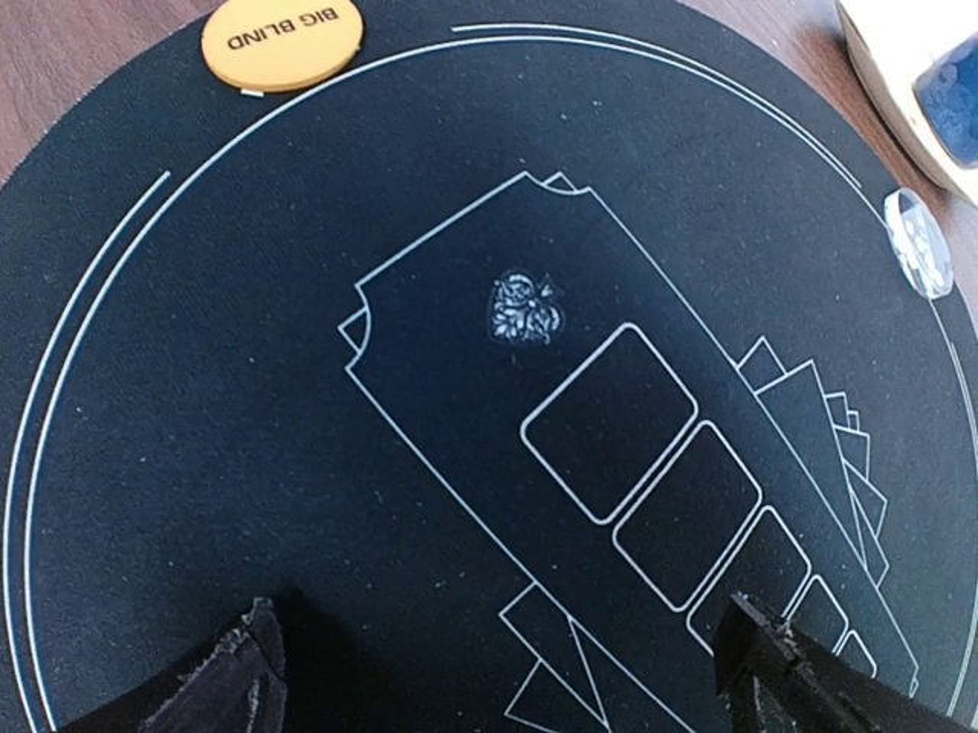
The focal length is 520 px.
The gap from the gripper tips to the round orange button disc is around 16.4 cm.
